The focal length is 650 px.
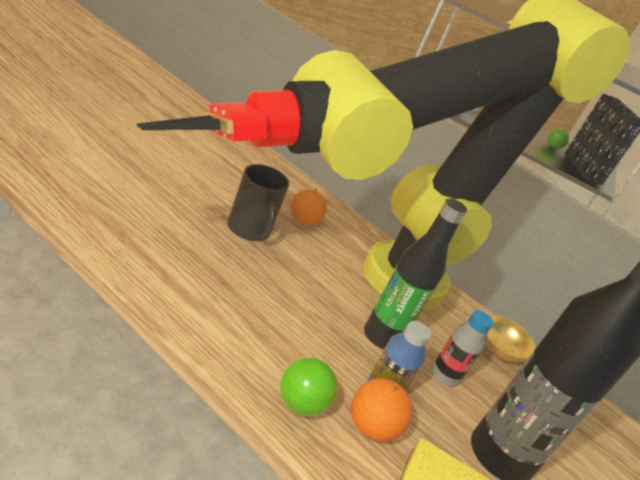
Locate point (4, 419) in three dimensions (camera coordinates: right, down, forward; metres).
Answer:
(-0.773, 0.440, 1.598)

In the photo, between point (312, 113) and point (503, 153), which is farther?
point (503, 153)

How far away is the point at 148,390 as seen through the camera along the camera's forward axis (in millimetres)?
1817

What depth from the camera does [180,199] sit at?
3.358 feet

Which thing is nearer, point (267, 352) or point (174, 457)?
point (267, 352)

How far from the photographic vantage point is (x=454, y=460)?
0.753m

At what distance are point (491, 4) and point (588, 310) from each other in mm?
1468

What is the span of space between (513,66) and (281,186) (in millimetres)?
386

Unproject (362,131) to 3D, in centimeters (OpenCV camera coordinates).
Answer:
(4.6, -11.8, 71.1)

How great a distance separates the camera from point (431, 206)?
3.060 ft

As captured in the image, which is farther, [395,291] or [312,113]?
[395,291]

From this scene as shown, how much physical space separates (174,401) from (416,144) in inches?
38.90

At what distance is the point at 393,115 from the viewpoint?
0.715 metres

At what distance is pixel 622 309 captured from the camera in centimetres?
66.5

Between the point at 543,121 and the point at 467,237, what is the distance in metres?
0.192

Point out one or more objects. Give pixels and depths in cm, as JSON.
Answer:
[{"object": "mug", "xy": [257, 202], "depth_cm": 96.2}]

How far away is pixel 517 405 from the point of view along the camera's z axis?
75.2 centimetres

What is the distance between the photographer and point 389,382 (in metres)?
0.761
